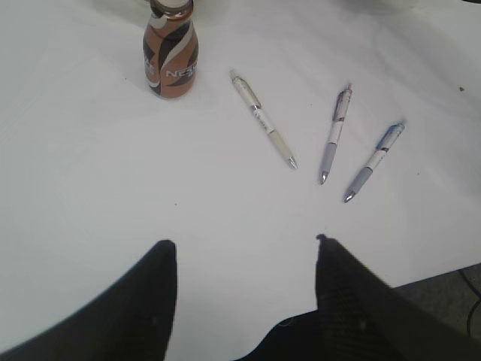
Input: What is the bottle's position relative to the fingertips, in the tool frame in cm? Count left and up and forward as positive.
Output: [7.1, 5.1, 27.3]
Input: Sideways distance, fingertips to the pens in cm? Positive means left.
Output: -2.4
